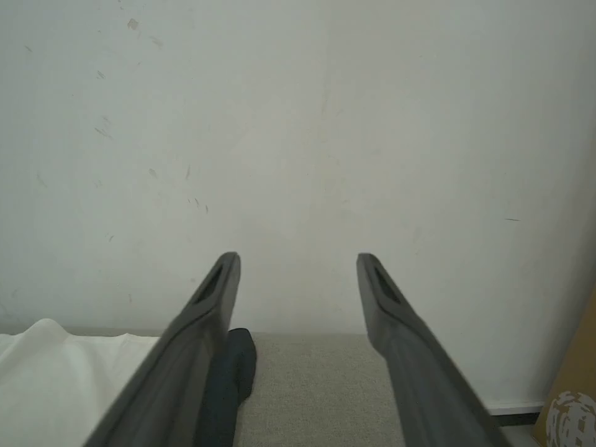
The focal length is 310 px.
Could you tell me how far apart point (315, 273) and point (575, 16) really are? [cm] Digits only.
72.7

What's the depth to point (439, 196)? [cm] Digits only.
62.9

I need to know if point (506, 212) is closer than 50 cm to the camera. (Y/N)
N

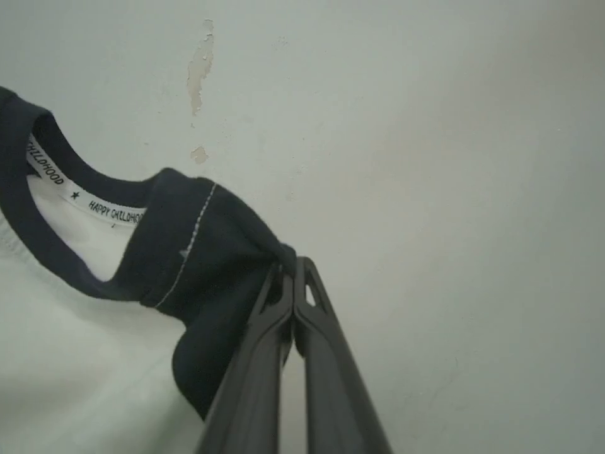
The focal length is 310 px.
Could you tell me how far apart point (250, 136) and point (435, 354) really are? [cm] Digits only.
30.9

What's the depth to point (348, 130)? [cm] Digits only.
35.7

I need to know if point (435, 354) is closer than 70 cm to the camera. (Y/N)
Y

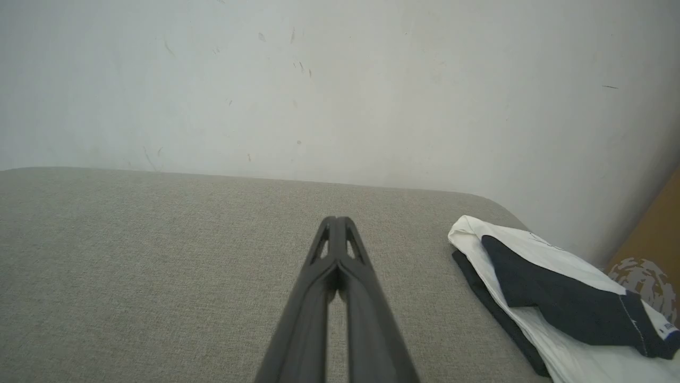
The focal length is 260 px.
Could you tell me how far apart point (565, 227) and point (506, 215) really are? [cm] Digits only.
39.6

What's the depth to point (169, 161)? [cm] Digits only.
65.6

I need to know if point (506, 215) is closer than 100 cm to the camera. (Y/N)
Y

